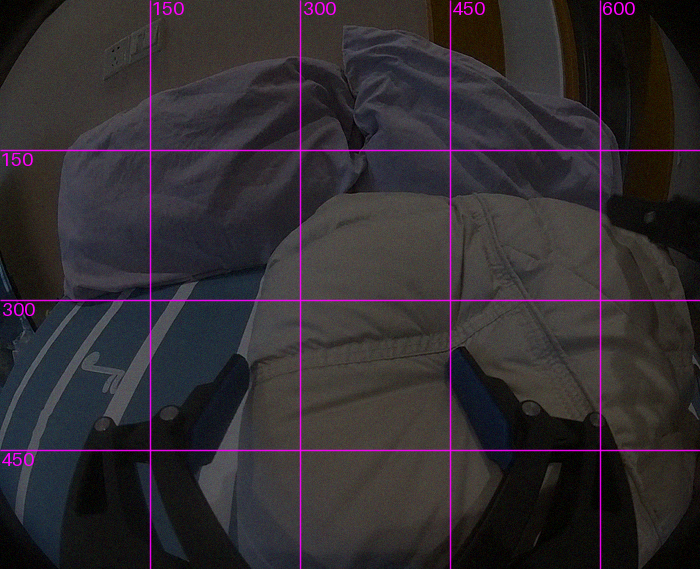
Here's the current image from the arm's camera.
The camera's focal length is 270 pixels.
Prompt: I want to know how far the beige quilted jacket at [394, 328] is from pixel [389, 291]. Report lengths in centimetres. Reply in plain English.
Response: Between the beige quilted jacket at [394, 328] and pixel [389, 291], the distance is 1.7 cm.

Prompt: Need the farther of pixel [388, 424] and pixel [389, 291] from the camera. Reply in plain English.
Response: Of pixel [388, 424] and pixel [389, 291], the more remote from the camera is pixel [389, 291].

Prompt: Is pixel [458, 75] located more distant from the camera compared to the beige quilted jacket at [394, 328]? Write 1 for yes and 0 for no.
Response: 1

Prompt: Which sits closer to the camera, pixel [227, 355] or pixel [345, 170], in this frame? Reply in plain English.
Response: Measured from the camera, the closer of pixel [227, 355] and pixel [345, 170] is pixel [227, 355].

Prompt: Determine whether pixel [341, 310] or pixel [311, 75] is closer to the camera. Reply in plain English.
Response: From the camera's viewpoint, the closer of pixel [341, 310] and pixel [311, 75] is pixel [341, 310].

